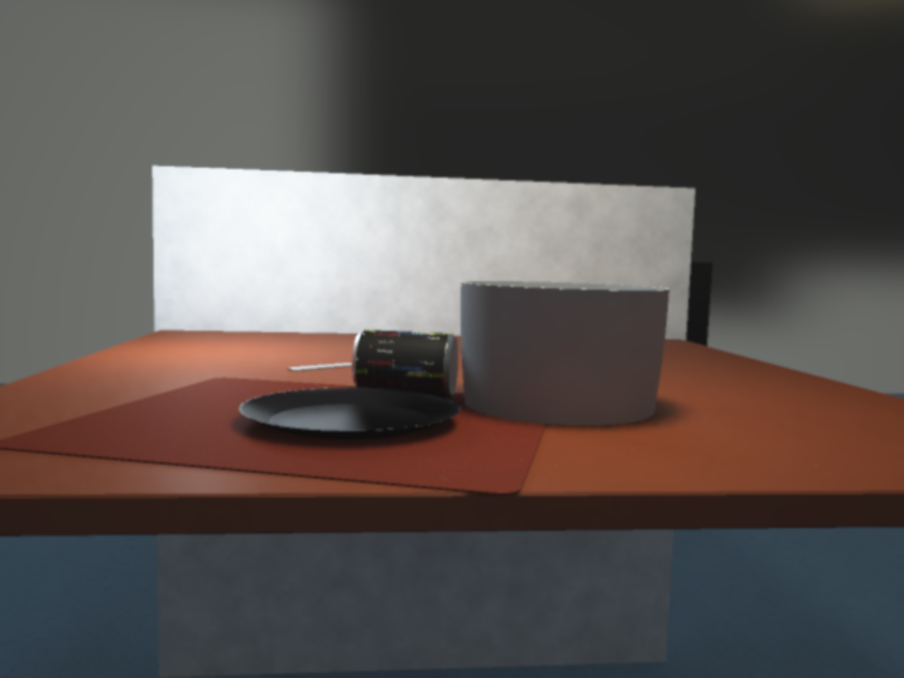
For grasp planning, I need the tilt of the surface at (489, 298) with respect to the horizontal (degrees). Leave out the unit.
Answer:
89
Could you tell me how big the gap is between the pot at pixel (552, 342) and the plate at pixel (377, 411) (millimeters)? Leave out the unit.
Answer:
34
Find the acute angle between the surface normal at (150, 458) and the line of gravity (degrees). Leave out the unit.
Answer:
3
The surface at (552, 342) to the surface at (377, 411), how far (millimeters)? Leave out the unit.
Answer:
190
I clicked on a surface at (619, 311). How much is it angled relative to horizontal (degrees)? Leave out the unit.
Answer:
89
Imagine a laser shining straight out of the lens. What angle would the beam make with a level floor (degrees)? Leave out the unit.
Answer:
6
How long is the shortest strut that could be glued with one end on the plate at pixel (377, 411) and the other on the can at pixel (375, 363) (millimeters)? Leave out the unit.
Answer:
16
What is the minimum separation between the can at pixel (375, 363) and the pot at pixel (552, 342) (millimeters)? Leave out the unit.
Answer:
9
